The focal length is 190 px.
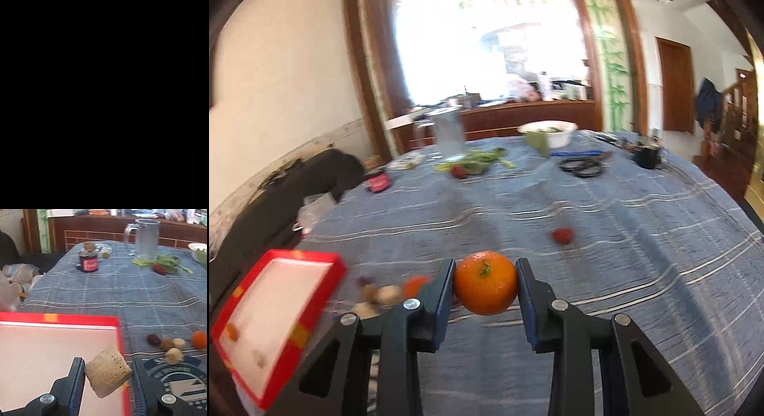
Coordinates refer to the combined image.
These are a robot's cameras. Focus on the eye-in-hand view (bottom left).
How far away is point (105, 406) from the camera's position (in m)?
0.22

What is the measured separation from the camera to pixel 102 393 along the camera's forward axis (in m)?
0.11

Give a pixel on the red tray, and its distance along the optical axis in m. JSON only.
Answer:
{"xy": [60, 317], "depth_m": 0.338}

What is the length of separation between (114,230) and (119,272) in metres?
0.70

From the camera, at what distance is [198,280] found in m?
0.52

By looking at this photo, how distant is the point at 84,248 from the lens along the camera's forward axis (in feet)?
1.72

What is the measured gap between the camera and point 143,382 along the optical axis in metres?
0.09

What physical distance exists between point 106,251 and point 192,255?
0.34m

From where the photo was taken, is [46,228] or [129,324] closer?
[129,324]

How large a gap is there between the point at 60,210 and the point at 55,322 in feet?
3.50

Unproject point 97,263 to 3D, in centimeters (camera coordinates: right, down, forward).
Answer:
(-1.8, -14.8, 56.6)

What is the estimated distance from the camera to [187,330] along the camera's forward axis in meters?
0.34

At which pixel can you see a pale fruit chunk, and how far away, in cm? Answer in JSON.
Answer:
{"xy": [107, 376], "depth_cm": 11.1}

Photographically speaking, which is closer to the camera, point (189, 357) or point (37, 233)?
point (189, 357)

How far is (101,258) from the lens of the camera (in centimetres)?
65.0

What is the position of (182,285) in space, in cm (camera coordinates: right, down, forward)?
(20.0, -6.9, 45.2)

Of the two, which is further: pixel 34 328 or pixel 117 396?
pixel 34 328

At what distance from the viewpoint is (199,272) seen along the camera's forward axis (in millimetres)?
562

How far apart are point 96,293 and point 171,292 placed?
0.611ft

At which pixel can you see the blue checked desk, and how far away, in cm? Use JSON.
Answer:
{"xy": [172, 296], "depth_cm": 44.1}
